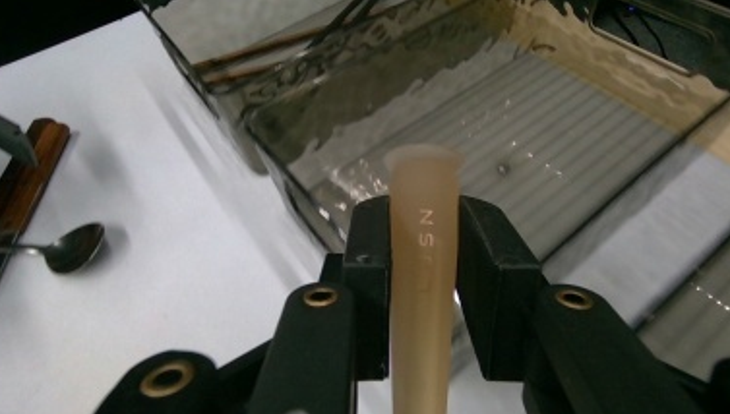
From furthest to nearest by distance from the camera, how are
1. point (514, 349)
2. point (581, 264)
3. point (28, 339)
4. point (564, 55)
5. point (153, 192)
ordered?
1. point (564, 55)
2. point (153, 192)
3. point (28, 339)
4. point (581, 264)
5. point (514, 349)

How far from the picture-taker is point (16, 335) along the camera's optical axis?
257 millimetres

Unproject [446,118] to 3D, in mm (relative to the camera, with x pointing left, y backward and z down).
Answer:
(-61, -310, -66)

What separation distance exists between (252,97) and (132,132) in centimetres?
15.6

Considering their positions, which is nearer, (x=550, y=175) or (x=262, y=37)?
(x=550, y=175)

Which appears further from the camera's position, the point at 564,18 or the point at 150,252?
the point at 564,18

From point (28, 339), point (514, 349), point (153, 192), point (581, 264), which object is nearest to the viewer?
point (514, 349)

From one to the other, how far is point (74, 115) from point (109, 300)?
196mm

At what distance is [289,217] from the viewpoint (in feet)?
0.914

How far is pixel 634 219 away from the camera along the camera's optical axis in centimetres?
24.2

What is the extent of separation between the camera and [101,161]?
1.087ft

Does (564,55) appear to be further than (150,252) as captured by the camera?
Yes

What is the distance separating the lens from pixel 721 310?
20.9cm

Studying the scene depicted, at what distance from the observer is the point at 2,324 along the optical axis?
26.2cm

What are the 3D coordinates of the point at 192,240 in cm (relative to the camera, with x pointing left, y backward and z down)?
(11.2, -27.8, 2.2)

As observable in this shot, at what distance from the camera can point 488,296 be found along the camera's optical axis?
0.073 metres

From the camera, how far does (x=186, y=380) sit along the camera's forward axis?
0.188ft

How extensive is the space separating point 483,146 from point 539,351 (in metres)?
0.240

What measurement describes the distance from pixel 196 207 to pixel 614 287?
0.264 meters

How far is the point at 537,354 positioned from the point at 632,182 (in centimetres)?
14.1

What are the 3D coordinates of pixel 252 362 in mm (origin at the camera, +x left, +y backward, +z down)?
(18, -67, 24)

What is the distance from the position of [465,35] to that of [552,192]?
0.397ft

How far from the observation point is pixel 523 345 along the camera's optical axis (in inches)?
2.83
